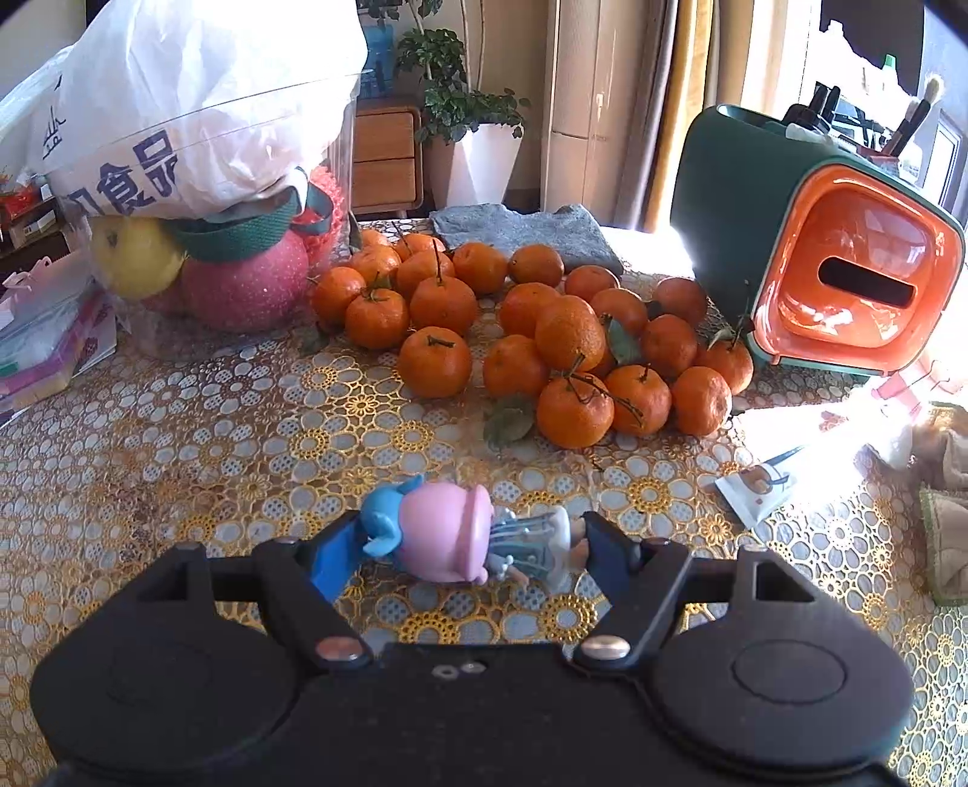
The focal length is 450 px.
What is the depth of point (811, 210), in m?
0.159
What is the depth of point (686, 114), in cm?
86.5
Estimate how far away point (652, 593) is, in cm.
7.0
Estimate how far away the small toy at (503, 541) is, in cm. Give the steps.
Actual span: about 6.6 cm
Edges: (359, 517), (586, 555)
Span in pixels = sqrt((586 - 359)^2 + (555 - 517)^2) = 230 px
Distance from the camera = focal length * actual span / span in pixels = 450 * 6.6 / 230 = 12.9 cm
